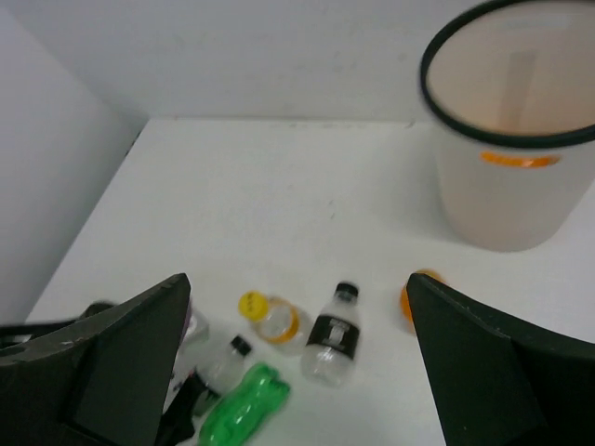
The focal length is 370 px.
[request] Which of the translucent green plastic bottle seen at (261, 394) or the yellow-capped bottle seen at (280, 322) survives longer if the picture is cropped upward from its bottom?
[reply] the yellow-capped bottle
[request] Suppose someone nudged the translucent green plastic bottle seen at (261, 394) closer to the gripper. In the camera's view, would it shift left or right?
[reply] right
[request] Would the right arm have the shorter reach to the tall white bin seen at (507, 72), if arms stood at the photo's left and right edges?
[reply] yes
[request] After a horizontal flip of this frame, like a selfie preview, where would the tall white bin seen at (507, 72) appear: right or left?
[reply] left
